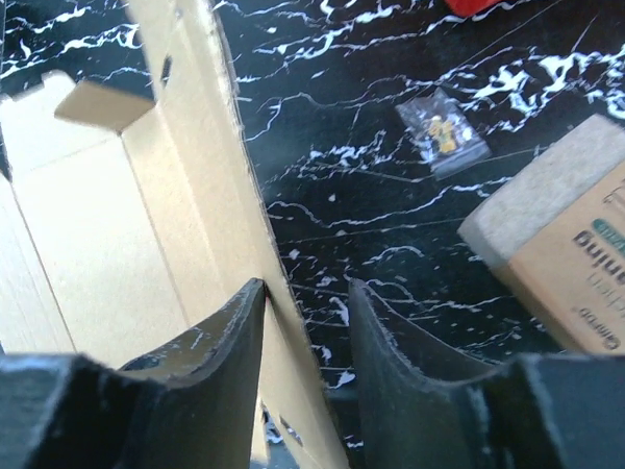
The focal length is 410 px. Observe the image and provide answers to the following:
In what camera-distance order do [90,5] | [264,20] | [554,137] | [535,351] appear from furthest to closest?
[90,5] → [264,20] → [554,137] → [535,351]

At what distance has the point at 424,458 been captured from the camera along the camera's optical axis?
0.062 m

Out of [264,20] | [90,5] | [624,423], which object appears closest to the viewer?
[624,423]

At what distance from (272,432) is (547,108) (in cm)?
29.2

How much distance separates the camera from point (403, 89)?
0.306m

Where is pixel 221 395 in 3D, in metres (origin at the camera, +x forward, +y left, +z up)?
(0.077, 0.017, -0.030)

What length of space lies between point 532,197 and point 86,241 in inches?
11.33

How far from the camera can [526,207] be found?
0.225 m

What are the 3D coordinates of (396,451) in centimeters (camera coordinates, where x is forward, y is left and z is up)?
(7.5, -1.6, -4.0)

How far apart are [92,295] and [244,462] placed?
22.8cm

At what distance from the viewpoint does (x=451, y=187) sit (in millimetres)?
284

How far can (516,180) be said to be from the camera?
23.0 cm

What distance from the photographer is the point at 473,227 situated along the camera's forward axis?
0.781 feet

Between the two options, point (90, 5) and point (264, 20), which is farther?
point (90, 5)

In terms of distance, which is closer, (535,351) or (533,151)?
(535,351)

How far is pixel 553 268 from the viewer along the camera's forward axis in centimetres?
21.5

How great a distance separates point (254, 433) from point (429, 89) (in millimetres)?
272

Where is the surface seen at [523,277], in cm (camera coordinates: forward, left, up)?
(22.0, -11.4, -2.3)

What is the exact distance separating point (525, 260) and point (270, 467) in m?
0.203

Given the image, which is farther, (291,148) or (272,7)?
(272,7)

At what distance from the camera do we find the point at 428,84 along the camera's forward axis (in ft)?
0.996

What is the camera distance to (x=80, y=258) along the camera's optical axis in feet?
0.932

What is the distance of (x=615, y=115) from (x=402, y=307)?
0.646 feet
